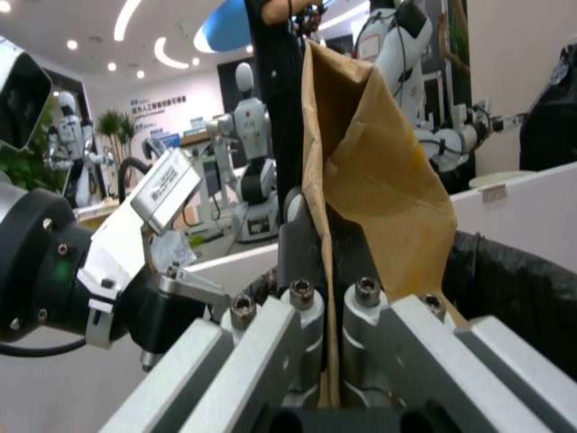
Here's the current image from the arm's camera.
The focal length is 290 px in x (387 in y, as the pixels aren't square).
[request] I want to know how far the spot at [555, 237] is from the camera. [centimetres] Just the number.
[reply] 54.8
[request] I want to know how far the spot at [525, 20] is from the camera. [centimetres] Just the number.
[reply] 132.1
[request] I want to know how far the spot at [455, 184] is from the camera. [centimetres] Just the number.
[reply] 119.5
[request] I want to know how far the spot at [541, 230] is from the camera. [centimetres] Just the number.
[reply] 54.3
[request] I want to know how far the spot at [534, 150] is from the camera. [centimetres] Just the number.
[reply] 131.0
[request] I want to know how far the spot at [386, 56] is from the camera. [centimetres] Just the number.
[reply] 96.8
